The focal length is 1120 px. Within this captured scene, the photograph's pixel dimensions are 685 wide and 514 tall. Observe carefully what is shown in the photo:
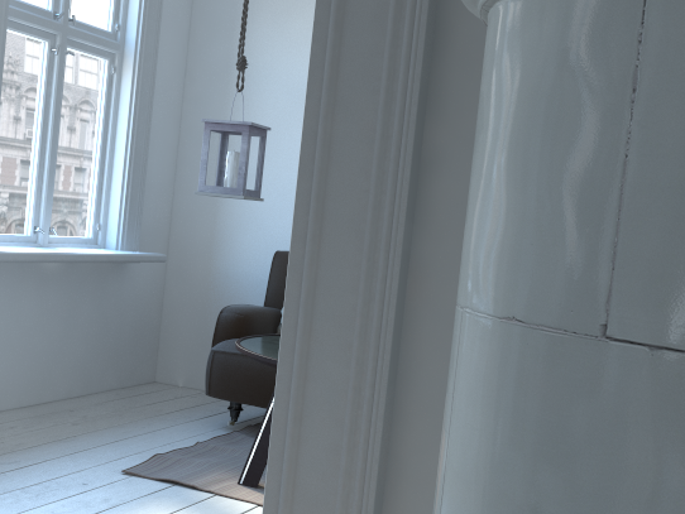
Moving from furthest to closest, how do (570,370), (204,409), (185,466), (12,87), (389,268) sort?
(204,409), (12,87), (185,466), (389,268), (570,370)

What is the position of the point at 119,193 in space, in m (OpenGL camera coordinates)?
(-1.14, 0.32, -5.67)

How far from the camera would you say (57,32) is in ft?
16.8

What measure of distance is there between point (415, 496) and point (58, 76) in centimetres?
400

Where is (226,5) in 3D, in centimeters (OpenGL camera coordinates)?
(-64, 139, -615)

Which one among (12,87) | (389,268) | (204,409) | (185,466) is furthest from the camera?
(204,409)

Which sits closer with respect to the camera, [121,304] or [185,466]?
[185,466]

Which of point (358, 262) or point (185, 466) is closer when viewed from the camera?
point (358, 262)

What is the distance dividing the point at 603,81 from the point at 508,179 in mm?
143

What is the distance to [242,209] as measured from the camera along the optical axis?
6115 millimetres

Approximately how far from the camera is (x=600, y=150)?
3.17 feet

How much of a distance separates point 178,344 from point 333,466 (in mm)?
4723

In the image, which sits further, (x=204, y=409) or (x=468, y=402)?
(x=204, y=409)

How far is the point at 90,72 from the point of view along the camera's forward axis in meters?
5.50

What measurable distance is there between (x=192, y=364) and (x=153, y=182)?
1.04m

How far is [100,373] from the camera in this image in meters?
5.74

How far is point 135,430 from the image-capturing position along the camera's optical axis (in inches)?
194

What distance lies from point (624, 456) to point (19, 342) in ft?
14.7

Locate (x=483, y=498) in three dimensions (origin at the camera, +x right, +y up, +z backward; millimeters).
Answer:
(131, -226, -1063)

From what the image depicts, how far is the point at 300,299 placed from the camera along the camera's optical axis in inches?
64.6

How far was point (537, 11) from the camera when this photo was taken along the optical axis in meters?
1.05

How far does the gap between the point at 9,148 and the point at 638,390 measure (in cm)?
444

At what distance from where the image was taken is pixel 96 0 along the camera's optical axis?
5.49m
